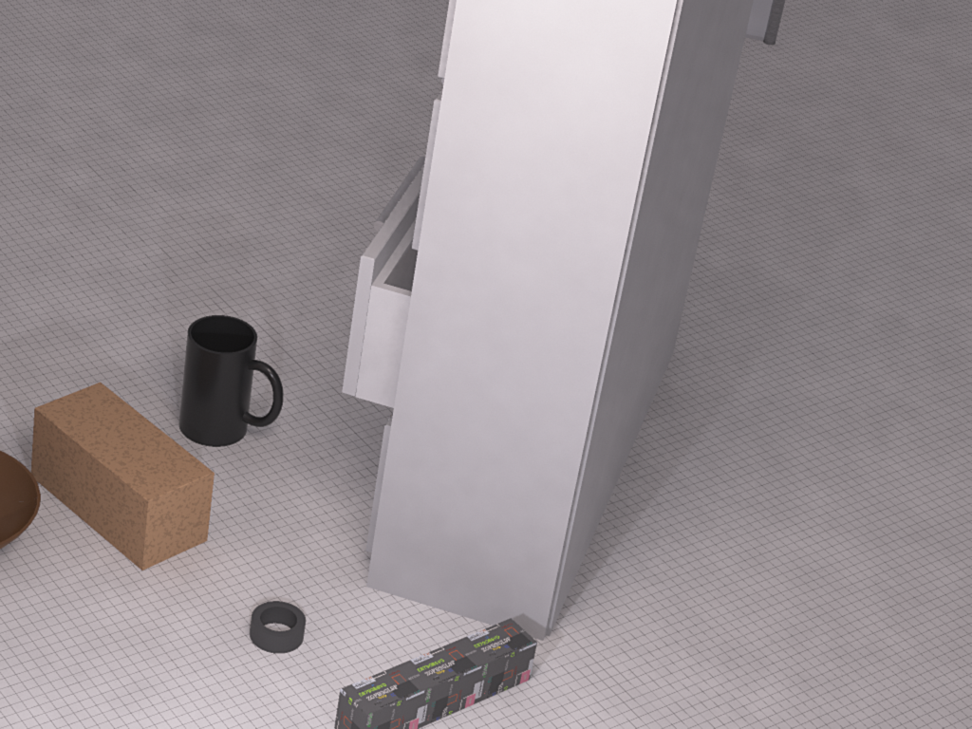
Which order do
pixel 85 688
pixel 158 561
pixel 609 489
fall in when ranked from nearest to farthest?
pixel 85 688 < pixel 158 561 < pixel 609 489

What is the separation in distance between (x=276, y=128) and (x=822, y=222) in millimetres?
640

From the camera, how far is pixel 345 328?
256.5 cm

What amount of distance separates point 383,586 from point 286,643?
0.414 feet

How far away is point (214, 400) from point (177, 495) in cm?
17.3

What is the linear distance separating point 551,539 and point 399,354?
206mm

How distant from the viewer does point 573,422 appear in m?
2.076

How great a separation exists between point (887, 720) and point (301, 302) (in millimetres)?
776

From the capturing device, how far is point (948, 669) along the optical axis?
225.4 centimetres

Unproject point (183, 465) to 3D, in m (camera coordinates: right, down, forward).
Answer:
(-0.267, 0.089, 2.207)

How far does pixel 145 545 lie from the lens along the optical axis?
2.188 m

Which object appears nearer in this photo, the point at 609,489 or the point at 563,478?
the point at 563,478

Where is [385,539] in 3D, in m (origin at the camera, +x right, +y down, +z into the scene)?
(-0.088, 0.154, 2.197)

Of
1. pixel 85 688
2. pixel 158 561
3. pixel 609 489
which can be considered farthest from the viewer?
pixel 609 489

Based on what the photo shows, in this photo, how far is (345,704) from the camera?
2049 mm

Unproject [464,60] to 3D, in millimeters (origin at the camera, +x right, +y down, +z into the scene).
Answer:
(-16, -235, 1931)

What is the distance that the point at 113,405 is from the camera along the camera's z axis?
7.432 ft

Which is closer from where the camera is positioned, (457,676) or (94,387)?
(457,676)

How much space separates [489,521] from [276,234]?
2.128 ft

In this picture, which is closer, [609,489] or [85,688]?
[85,688]

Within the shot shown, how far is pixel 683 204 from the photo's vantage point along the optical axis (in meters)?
2.290

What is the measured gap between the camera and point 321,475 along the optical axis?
235.6cm

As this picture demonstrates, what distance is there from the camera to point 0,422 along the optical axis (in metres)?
2.350
